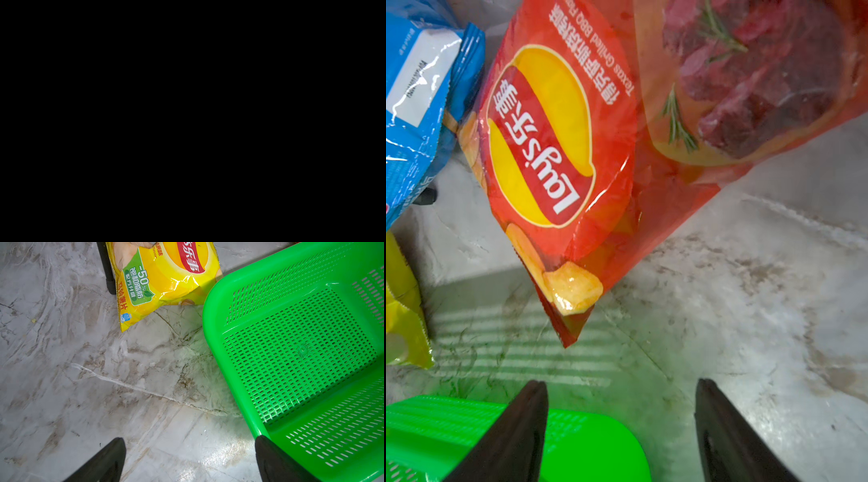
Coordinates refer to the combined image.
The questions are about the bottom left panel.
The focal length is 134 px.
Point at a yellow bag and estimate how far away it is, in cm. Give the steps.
Pixel: (166, 273)
Endpoints: (115, 286), (220, 268)
Apparent size = sqrt((220 - 115)**2 + (286 - 268)**2) = 107 px
Actual size ~ 16.6 cm
Depth = focal length * actual size / apparent size = 134 * 16.6 / 107 = 20.8 cm
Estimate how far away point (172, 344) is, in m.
0.256
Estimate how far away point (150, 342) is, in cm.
25.5
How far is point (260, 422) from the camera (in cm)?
14.6
